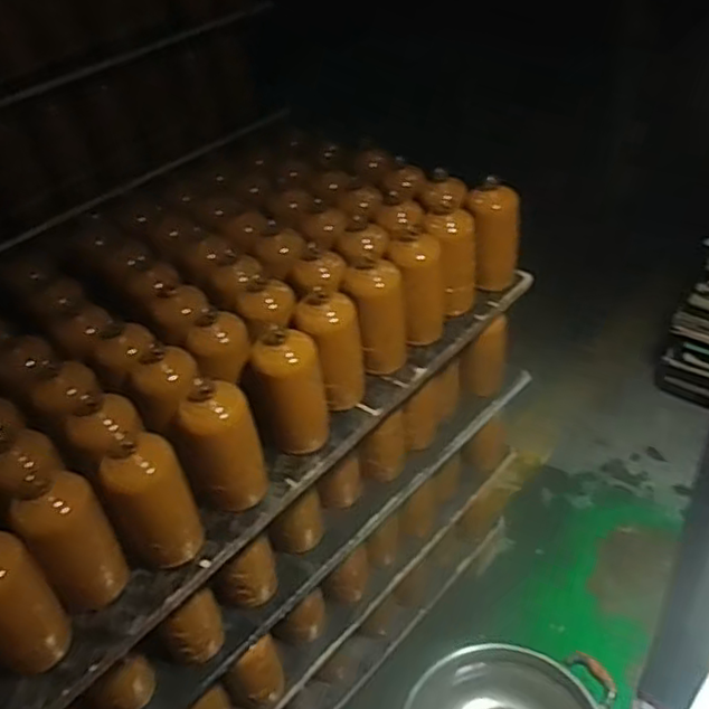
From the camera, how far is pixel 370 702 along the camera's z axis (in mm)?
1436

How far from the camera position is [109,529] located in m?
0.81

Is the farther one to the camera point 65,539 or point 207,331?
point 207,331

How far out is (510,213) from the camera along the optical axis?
1.12 meters

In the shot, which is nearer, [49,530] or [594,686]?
[49,530]

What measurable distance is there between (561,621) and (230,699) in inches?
29.66

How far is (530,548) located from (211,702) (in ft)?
2.64

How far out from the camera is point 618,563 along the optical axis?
4.921ft

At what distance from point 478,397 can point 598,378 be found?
788 mm

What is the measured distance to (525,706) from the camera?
1.23 m

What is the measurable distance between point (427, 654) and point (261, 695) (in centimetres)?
47.3

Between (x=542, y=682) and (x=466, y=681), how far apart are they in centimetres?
12.8

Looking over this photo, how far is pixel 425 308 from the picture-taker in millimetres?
1071

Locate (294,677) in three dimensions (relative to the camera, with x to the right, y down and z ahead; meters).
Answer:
(-0.094, 0.508, 1.151)

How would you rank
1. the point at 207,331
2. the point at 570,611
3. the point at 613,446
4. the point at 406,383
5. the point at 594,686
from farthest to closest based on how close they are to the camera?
the point at 613,446 > the point at 570,611 > the point at 594,686 > the point at 406,383 > the point at 207,331

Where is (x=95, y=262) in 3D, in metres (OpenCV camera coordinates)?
(-0.395, -0.141, 1.107)

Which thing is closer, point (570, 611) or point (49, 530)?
point (49, 530)

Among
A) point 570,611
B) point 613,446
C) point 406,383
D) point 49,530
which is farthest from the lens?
point 613,446

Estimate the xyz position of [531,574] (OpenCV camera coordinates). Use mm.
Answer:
(385, 476, 1575)

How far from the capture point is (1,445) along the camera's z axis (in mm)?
785

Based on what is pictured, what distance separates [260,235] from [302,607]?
59.3 cm

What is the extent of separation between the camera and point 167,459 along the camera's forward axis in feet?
2.61

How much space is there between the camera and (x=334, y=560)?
109.0cm
